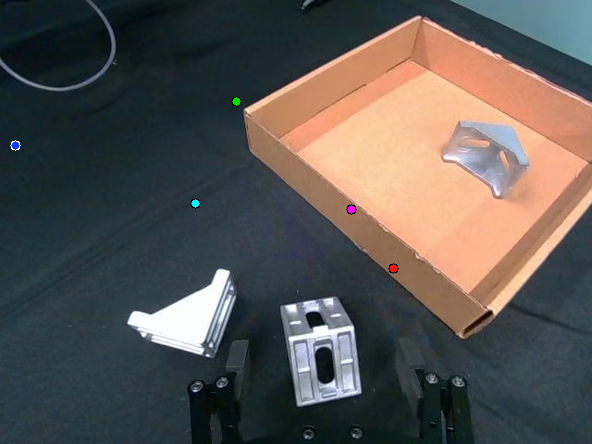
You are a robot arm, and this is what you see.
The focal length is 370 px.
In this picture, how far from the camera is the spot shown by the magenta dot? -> Around 220 mm.
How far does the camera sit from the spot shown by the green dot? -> Around 319 mm.
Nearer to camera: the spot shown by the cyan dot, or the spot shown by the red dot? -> The spot shown by the red dot.
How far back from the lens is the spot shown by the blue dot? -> Around 283 mm.
